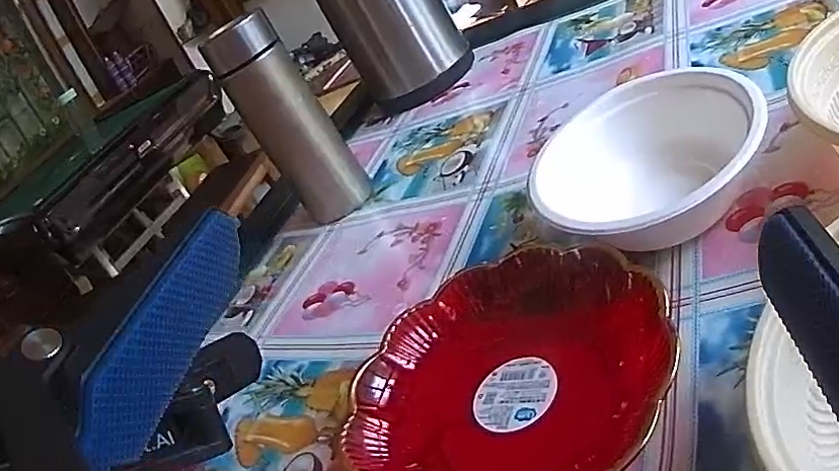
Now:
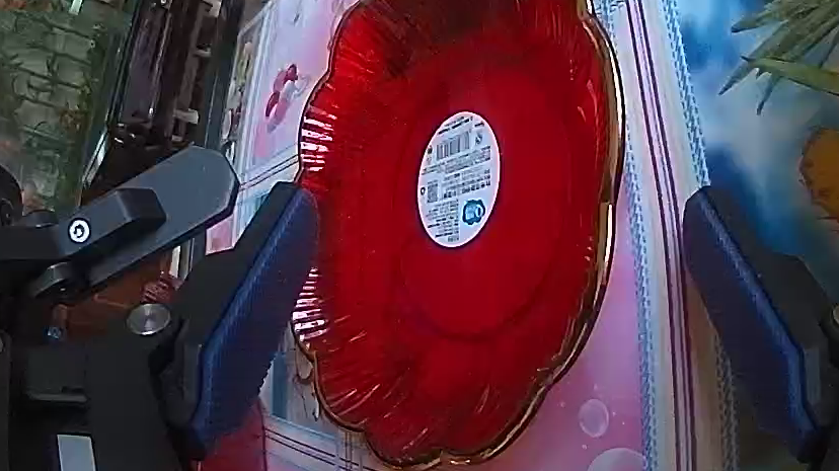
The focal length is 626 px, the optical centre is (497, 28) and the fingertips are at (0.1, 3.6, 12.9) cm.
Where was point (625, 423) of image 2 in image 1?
out of view
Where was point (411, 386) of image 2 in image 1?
out of view
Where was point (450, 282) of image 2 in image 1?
[487, 451]
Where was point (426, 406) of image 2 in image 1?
out of view
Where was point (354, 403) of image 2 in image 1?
out of view
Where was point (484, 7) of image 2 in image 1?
[571, 303]
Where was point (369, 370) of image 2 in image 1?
out of view
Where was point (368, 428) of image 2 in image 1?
out of view
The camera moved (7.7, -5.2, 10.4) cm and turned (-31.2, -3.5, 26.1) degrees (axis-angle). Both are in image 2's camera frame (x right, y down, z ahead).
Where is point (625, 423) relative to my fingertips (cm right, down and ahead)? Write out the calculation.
Match in image 1: out of view, so can't triangulate
Depth by eye ~ 11.7 cm
Right of the camera ~ 2.9 cm
Down from the camera ~ 8.8 cm
From the fingertips = (right, down, depth) - fingertips = (2.9, 8.8, 11.7) - (0.1, 3.6, 12.9) = (2.8, 5.2, -1.2) cm
Between the fingers? no
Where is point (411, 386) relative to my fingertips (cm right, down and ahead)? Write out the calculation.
Match in image 1: out of view, so can't triangulate
Depth by eye ~ 16.4 cm
Right of the camera ~ -2.6 cm
Down from the camera ~ 10.7 cm
From the fingertips = (right, down, depth) - fingertips = (-2.6, 10.7, 16.4) - (0.1, 3.6, 12.9) = (-2.7, 7.1, 3.5) cm
Between the fingers? no
